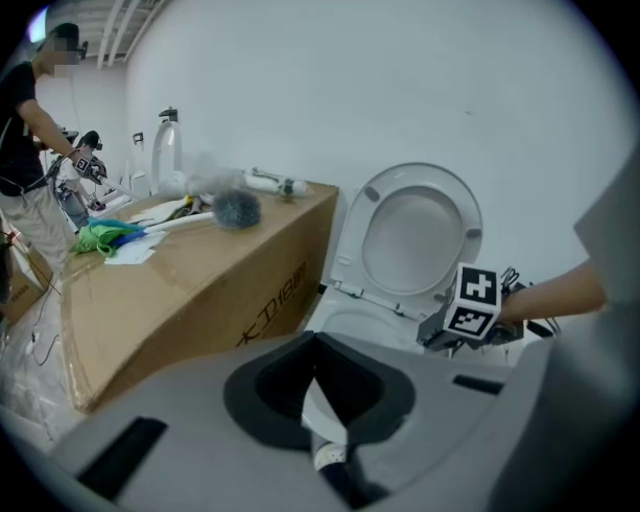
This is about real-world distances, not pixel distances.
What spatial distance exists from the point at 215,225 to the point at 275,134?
0.534 metres

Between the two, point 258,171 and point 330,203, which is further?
point 258,171

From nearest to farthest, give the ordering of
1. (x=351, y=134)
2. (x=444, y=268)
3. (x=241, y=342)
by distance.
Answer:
(x=241, y=342)
(x=444, y=268)
(x=351, y=134)

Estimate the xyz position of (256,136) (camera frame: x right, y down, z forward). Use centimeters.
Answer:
(-29.4, -55.8, 59.8)

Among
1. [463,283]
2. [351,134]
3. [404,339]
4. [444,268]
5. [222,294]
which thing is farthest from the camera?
[351,134]

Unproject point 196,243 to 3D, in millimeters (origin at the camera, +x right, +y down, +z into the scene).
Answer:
(-225, -21, 244)

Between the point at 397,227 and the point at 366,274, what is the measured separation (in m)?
0.156

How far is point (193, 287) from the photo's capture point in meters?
0.170

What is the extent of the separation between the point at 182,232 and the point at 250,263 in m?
0.184

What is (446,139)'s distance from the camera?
1.188 feet

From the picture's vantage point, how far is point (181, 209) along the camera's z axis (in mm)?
312

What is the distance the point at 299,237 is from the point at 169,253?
29.0cm

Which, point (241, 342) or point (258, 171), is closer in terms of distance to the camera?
point (241, 342)

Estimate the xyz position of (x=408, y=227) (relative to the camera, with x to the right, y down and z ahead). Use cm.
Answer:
(22.2, -7.1, 36.3)

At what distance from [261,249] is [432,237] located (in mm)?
394

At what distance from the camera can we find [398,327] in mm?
452

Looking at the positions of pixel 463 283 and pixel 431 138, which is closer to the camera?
pixel 463 283

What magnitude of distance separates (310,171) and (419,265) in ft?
1.745

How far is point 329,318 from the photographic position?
47.5 cm

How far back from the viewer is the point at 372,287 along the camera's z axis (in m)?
0.478

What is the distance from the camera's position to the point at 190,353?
17.3 centimetres

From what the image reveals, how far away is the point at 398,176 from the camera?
0.315 m

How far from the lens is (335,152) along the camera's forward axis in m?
0.530
